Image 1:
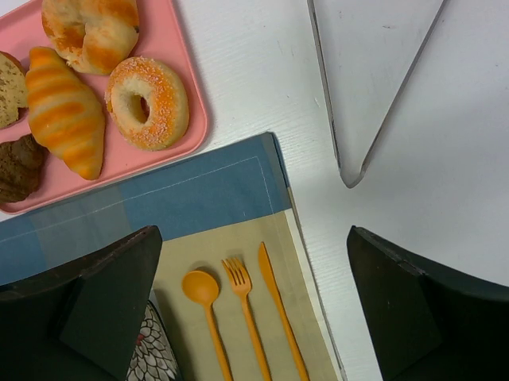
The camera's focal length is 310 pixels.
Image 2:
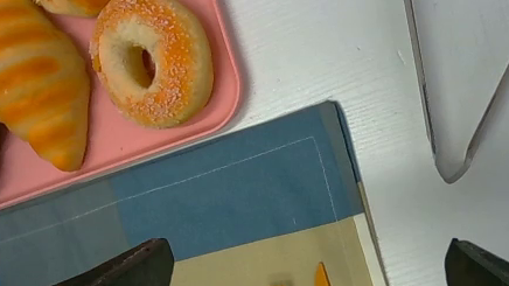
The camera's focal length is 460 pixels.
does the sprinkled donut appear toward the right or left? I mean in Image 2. Left.
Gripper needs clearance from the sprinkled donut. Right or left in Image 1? Right.
